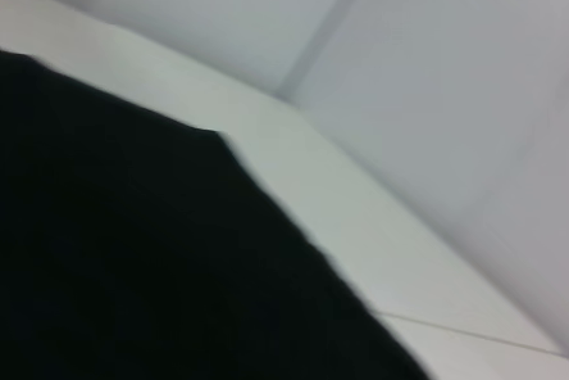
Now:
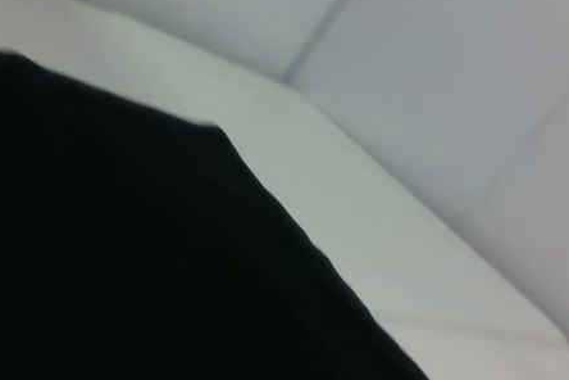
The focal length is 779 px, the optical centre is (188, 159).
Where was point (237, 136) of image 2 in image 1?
[238, 141]
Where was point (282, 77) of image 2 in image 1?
[277, 92]
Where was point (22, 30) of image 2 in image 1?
[32, 36]
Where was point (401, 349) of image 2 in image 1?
[399, 341]
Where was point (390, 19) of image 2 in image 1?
[381, 36]
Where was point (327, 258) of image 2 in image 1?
[326, 256]
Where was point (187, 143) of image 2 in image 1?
[191, 145]
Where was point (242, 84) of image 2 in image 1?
[239, 95]
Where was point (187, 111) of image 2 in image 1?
[189, 117]
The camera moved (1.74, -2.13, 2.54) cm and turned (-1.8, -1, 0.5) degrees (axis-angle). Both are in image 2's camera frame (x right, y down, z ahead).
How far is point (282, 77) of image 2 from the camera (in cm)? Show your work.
Same point in image 1: (277, 92)
Lens distortion: small
Without the rotation = (277, 92) rotated by (1.8, 1, -0.5) degrees = (290, 66)
Disparity in y = 66 - 77 = -11 px
Pixels from centre = 66 - 159 = -93 px
Depth = (focal length × move down - pixels from centre × move ahead) / disparity = (779 × (-2.13) - (-93) × 2.54) / (-11) = (-1659.27 - (-236.22)) / (-11) = -1423.05 / (-11) = 129.4 cm
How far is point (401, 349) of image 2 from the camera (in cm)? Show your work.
Same point in image 1: (399, 341)
Lens distortion: small
Without the rotation = (399, 341) rotated by (1.8, 1, -0.5) degrees = (414, 314)
Disparity in y = 314 - 349 = -35 px
Pixels from centre = 314 - 159 = 155 px
Depth = (focal length × move down - pixels from centre × move ahead) / disparity = (779 × (-2.13) - 155 × 2.54) / (-35) = (-1659.27 - 393.7) / (-35) = -2052.97 / (-35) = 58.7 cm
